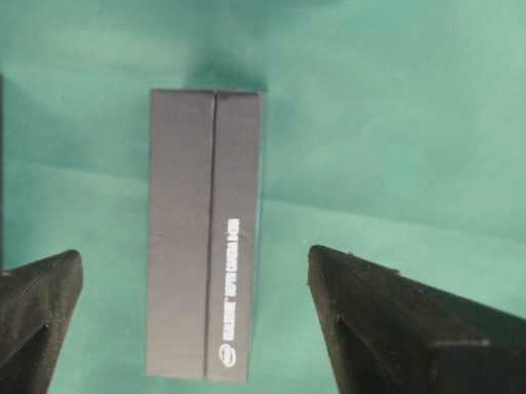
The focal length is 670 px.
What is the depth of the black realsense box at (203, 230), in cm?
32.8
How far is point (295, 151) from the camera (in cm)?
39.2
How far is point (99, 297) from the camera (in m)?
0.427
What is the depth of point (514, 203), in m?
0.381
